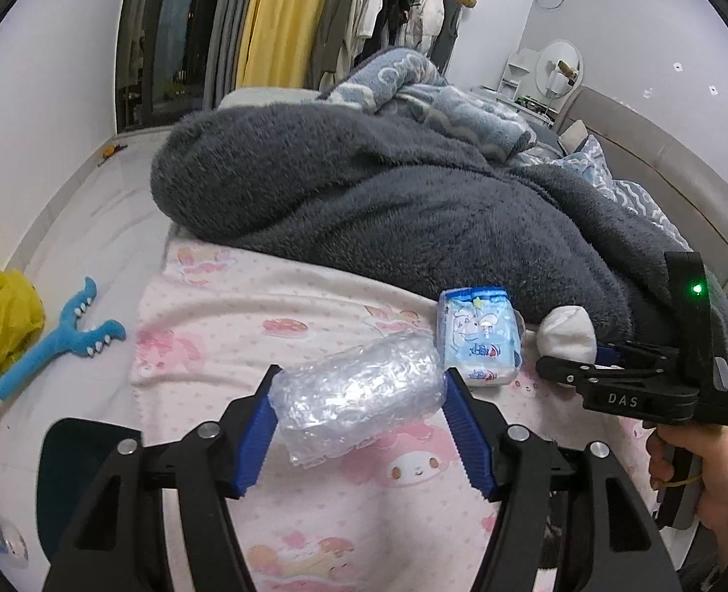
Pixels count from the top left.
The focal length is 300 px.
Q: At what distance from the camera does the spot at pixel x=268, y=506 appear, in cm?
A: Maybe 11.5 cm.
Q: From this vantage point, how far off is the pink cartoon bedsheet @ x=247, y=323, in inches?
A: The camera is 7.5 in from the pink cartoon bedsheet @ x=247, y=323.
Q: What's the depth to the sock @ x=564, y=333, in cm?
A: Around 19.9 cm.
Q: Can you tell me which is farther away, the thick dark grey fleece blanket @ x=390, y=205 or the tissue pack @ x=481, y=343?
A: The thick dark grey fleece blanket, by depth.
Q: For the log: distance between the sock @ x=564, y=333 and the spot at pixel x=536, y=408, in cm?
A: Straight line: 6.3 cm.
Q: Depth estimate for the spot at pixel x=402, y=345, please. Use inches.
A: Approximately 4.5 in.
